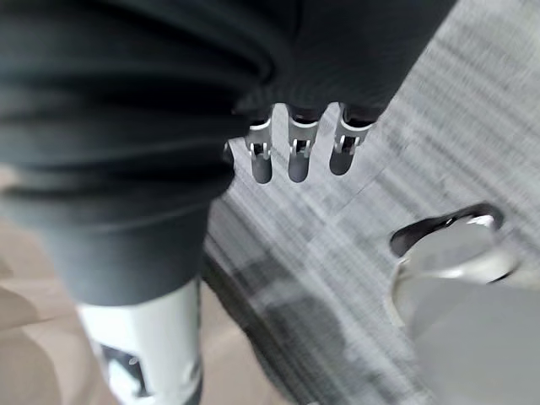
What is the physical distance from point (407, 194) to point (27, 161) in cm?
56.5

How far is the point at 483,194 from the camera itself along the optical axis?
0.459 metres

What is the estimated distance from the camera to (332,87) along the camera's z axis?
0.249 ft

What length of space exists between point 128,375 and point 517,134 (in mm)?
632

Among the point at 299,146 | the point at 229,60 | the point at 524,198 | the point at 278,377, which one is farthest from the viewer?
the point at 278,377

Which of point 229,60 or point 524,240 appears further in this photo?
point 524,240

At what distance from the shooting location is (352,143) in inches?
5.95

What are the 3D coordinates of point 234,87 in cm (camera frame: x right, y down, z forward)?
(-0.6, -2.8, 5.7)

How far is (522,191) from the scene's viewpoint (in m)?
0.438

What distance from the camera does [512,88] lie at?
1.431ft

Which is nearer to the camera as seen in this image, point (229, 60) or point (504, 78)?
point (229, 60)

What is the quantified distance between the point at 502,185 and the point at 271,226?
0.443m

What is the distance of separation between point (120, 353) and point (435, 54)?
644 mm

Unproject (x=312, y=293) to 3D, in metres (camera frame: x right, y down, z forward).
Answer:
(0.112, 0.183, 0.576)

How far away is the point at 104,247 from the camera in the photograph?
55 millimetres

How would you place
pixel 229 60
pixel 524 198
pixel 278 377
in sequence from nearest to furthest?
1. pixel 229 60
2. pixel 524 198
3. pixel 278 377

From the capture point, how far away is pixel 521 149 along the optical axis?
0.436 m

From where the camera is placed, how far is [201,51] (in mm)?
47

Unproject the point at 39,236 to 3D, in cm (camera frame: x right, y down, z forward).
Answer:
(-4.6, 0.5, 5.2)

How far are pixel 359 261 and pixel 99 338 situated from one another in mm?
539

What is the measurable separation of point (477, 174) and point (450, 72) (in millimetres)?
197

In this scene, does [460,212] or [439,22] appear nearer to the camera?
[439,22]

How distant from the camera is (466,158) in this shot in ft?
1.528
